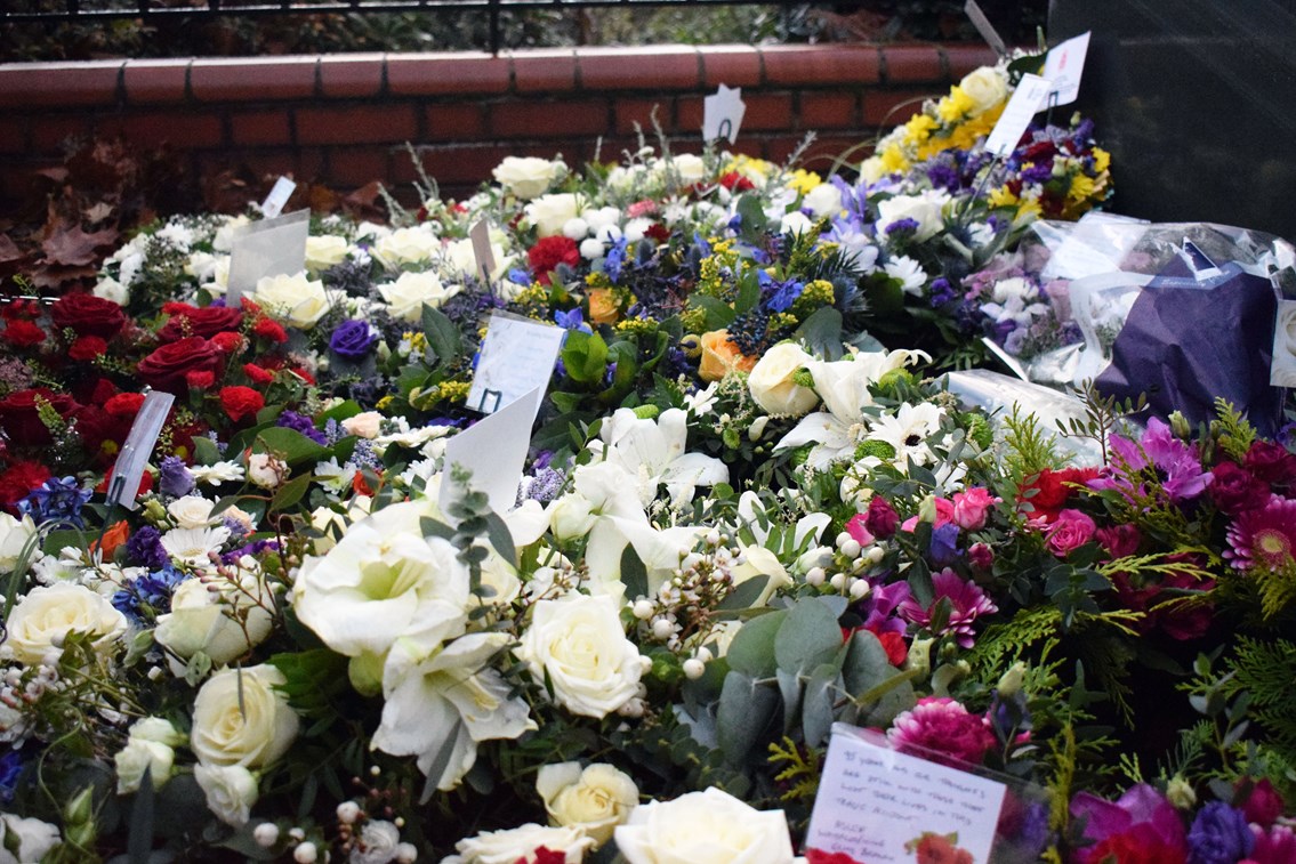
more distant of the handwritten note card at 514,361 / the red brick at 252,78: red brick
the white rose at 582,653 z-depth (metres): 1.0
sensor-to-white card at 494,452 distance (metres): 1.1
viewer distance to point 836,89 (metres): 2.6
the pink flower at 942,731 range from camera (metres): 0.9
distance from camera to point 1284,75 (metres): 1.5
